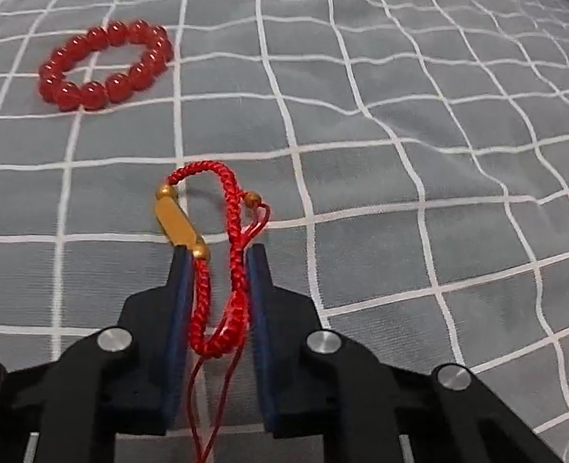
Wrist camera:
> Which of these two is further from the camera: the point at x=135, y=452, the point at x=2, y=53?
the point at x=2, y=53
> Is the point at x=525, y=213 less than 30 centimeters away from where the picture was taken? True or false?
true
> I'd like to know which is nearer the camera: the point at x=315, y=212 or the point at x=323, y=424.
the point at x=323, y=424
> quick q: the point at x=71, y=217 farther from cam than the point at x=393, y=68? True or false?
false
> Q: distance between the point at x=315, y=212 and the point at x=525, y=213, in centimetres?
10.6 centimeters
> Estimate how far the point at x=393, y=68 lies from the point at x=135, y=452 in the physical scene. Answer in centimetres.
22.9 centimeters
